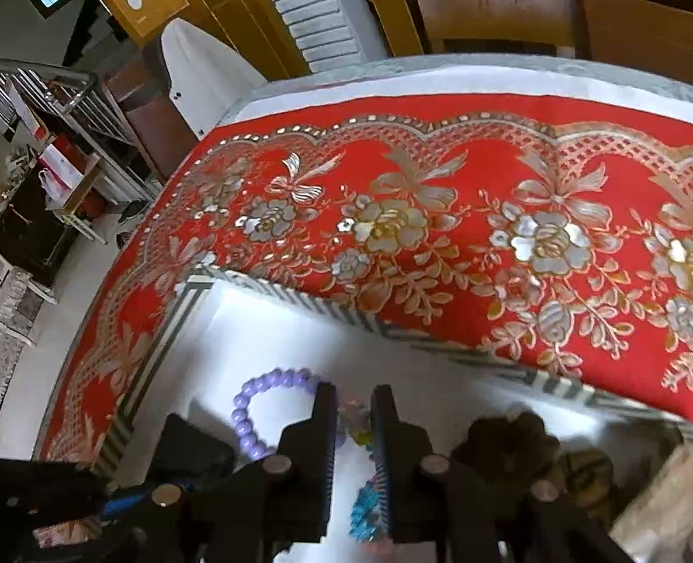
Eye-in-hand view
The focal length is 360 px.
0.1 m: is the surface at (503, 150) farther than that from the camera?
yes
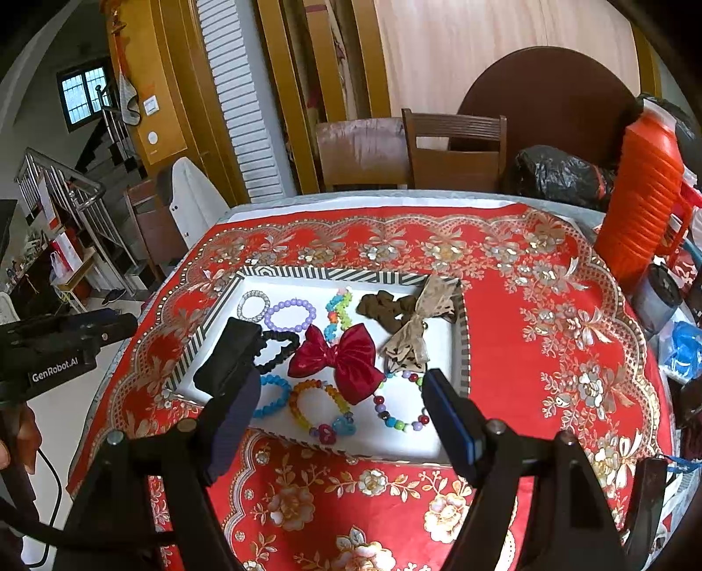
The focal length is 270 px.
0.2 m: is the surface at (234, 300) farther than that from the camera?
yes
